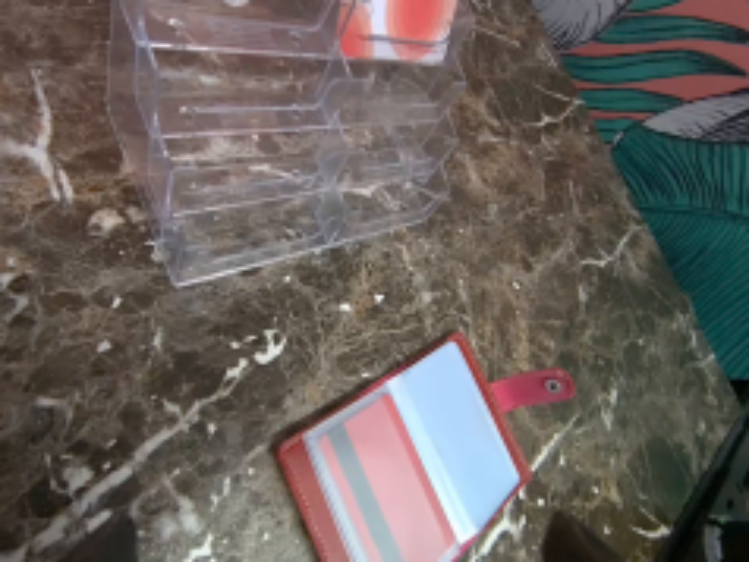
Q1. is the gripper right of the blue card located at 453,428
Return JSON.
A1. {"result": false}

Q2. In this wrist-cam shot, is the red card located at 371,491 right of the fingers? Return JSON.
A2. {"result": true}

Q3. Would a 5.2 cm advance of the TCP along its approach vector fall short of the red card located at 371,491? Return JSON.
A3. {"result": true}

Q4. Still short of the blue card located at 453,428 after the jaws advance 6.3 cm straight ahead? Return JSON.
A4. {"result": true}

